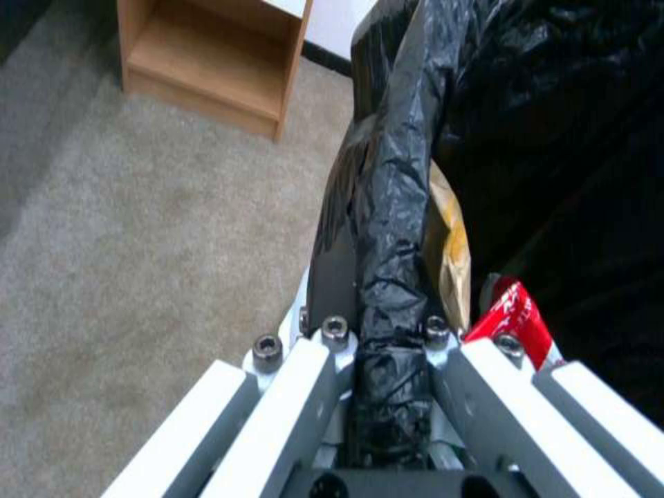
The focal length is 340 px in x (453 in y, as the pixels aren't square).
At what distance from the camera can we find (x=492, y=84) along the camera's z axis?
193mm

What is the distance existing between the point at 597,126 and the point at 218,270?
0.634 meters

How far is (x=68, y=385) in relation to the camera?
508 millimetres

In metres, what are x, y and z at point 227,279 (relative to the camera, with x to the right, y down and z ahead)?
(-0.216, 0.046, 0.689)

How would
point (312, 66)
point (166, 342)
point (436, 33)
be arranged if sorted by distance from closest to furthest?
point (436, 33) < point (166, 342) < point (312, 66)

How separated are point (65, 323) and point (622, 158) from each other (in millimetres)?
712

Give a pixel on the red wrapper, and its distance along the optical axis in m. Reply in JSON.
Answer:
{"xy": [515, 315], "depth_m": 0.193}

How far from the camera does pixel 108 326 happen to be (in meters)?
0.565

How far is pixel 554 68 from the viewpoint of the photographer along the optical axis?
0.617 ft

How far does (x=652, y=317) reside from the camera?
19.9 cm

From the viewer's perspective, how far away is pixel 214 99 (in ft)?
2.763

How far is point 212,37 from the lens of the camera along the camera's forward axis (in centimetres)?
91.5

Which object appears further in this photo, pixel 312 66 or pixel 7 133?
pixel 312 66

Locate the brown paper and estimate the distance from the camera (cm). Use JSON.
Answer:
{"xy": [449, 256], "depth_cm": 18.5}

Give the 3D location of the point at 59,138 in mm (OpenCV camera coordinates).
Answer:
(-554, -169, 673)

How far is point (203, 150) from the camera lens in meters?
0.810

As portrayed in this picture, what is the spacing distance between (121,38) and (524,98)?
0.819 metres

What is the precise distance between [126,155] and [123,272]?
0.220m

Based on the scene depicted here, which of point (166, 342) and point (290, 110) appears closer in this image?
point (166, 342)
